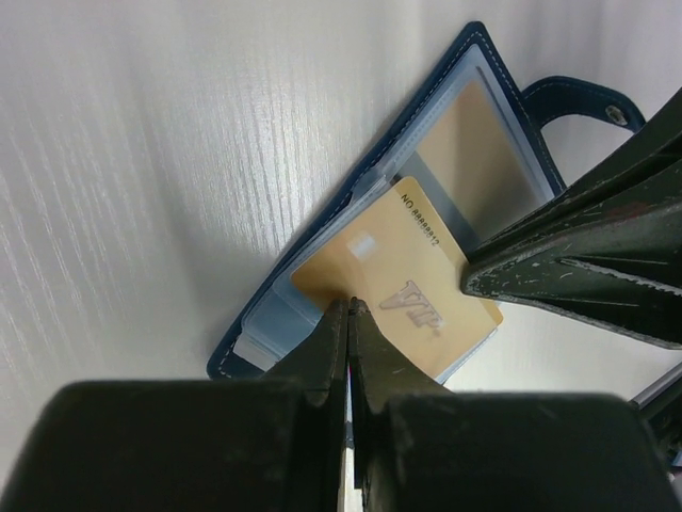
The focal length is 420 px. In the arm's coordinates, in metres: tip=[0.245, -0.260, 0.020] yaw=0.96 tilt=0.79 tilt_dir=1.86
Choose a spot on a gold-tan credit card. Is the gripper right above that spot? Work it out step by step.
Gold-tan credit card: at (416, 288)
Going straight down, the gripper lands at: (336, 302)
Gap right in the picture ≈ 0.027 m
Gap up in the picture ≈ 0.005 m
Picture right, in the arm's axes = (cos(yaw), sin(yaw)) = (cos(0.96), sin(0.96)) = (0.574, 0.819)
Picture up, in the arm's axes = (-sin(yaw), cos(yaw)) = (-0.819, 0.574)
Move = gap right × picture right + gap up × picture up = 0.027 × (0.574, 0.819) + 0.005 × (-0.819, 0.574) = (0.011, 0.025) m
Goal = tip + move = (0.245, -0.260) + (0.011, 0.025) = (0.256, -0.235) m
Length of the move = √(0.011² + 0.025²) = 0.027 m
Lined up (within 0.02 m)? 0.027 ≥ 0.02, so no
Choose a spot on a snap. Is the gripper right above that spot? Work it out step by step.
Snap: at (615, 113)
Going straight down, the gripper lands at: (336, 302)
Gap right in the picture ≈ 0.114 m
Gap up in the picture ≈ 0.069 m
Picture right, in the arm's axes = (cos(yaw), sin(yaw)) = (cos(0.96), sin(0.96)) = (0.574, 0.819)
Picture up, in the arm's axes = (-sin(yaw), cos(yaw)) = (-0.819, 0.574)
Move = gap right × picture right + gap up × picture up = 0.114 × (0.574, 0.819) + 0.069 × (-0.819, 0.574) = (0.009, 0.133) m
Goal = tip + move = (0.245, -0.260) + (0.009, 0.133) = (0.254, -0.127) m
Length of the move = √(0.009² + 0.133²) = 0.133 m
Lined up (within 0.02 m)? 0.133 ≥ 0.02, so no
